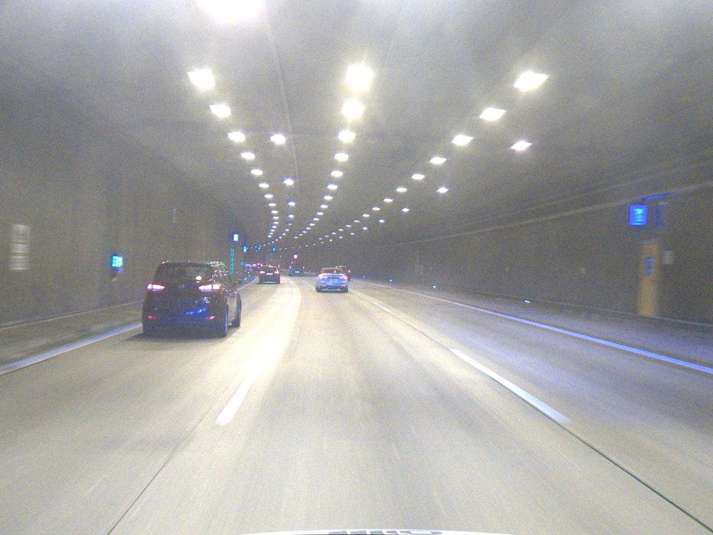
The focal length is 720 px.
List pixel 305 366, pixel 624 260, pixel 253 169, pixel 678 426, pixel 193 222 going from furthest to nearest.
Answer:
pixel 193 222 → pixel 253 169 → pixel 624 260 → pixel 305 366 → pixel 678 426

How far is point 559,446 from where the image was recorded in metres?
6.33

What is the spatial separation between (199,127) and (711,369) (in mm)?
14412

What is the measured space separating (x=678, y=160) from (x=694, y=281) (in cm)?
311

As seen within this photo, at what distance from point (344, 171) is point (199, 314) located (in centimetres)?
1474

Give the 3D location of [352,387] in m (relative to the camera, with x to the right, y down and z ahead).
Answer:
(-0.05, 1.47, 9.28)

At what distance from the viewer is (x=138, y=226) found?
79.1 feet

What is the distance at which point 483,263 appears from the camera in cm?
4211

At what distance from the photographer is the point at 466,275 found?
46.4 metres

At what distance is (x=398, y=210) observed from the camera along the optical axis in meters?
45.9

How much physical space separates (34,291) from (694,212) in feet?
54.5

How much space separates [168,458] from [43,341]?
8769mm

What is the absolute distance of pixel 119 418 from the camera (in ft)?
23.7

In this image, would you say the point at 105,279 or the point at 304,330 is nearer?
the point at 304,330

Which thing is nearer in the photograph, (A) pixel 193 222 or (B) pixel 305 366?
(B) pixel 305 366

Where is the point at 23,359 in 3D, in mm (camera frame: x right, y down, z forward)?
(-5486, 1448, 11803)

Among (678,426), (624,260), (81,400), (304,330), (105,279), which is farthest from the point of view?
(624,260)

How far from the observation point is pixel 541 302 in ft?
96.7

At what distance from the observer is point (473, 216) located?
45.2 meters

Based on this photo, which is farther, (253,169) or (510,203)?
(510,203)

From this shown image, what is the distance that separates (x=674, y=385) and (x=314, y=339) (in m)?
7.63

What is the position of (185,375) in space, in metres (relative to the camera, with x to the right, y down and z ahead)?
(-2.44, 1.47, 10.22)

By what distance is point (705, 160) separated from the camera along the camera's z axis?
1757 centimetres
